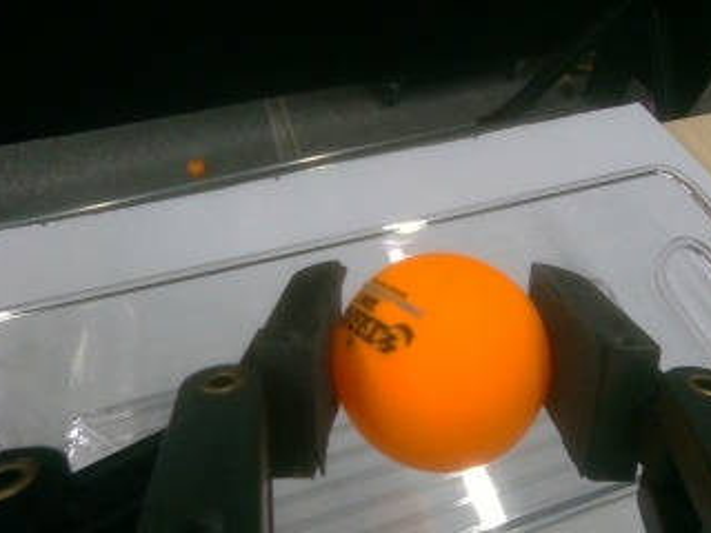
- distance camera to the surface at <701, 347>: 20.9 centimeters
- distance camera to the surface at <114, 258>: 25.1 centimeters
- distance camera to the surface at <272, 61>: 111.5 centimeters
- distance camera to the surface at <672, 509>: 5.9 centimeters
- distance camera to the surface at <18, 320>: 16.7 centimeters
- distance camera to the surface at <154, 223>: 26.5 centimeters
